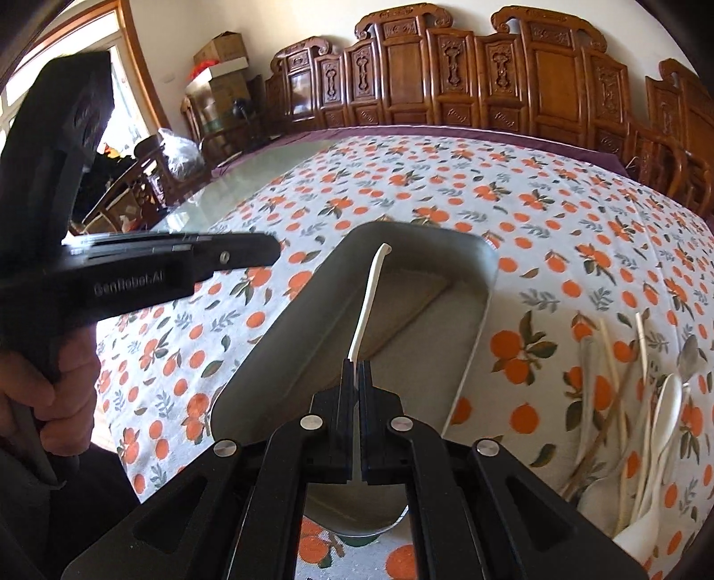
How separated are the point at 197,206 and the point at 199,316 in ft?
1.534

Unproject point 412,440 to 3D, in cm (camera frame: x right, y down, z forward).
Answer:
(1.7, 4.1, 7.2)

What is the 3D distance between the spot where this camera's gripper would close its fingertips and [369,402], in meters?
0.037

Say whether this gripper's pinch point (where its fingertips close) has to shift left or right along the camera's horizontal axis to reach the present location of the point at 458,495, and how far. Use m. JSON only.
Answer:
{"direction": "right", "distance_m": 0.023}

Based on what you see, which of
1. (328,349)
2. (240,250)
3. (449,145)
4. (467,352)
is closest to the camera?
(240,250)

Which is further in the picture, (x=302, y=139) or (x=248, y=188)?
(x=302, y=139)

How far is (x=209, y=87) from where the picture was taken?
1.214m

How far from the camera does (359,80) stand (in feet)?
3.627

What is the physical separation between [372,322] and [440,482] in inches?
6.81

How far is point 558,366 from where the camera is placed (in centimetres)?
15.8

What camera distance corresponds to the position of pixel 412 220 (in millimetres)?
318

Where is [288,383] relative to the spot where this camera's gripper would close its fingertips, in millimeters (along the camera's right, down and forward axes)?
(-51, 25, 66)

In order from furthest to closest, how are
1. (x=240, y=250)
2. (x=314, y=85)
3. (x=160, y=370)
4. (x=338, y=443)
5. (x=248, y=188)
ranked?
(x=314, y=85), (x=248, y=188), (x=160, y=370), (x=240, y=250), (x=338, y=443)

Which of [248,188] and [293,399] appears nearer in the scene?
[293,399]

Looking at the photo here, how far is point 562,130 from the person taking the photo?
0.710 m

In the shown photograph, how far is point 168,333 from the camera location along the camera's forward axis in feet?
0.923

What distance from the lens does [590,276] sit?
7.87 inches

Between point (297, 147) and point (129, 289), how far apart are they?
0.816 metres

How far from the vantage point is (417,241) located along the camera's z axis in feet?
0.748

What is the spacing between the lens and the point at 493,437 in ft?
0.468

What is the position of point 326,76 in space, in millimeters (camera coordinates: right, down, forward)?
(-167, -1295, 1183)

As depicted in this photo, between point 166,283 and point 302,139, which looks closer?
point 166,283

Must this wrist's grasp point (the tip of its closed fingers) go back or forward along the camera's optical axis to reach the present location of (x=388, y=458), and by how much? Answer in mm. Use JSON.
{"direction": "back", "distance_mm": 59}

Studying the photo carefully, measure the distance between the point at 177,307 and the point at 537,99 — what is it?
134.2 centimetres

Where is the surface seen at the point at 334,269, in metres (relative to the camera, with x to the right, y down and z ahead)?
(-0.016, -0.025, 0.217)

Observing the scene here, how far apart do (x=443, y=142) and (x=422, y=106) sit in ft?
2.544

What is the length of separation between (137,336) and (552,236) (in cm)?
54.6
